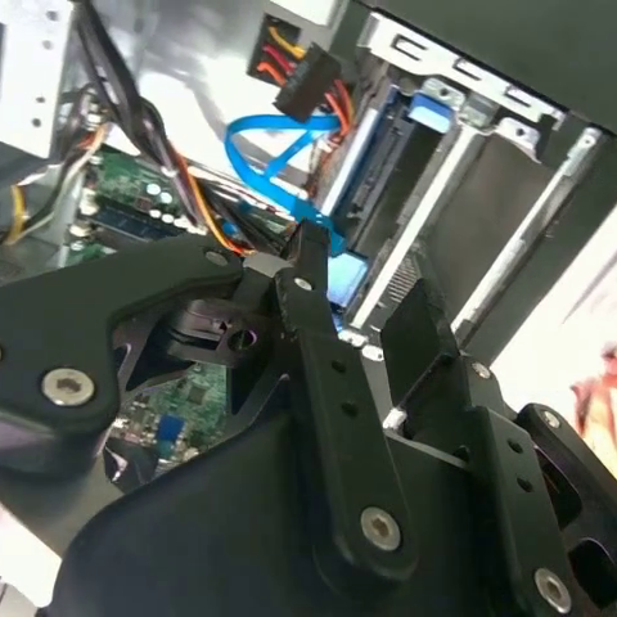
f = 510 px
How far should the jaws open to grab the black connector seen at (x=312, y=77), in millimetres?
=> approx. 13 mm
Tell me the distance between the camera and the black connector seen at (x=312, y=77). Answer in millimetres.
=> approx. 169 mm
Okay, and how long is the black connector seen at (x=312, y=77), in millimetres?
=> approx. 24 mm
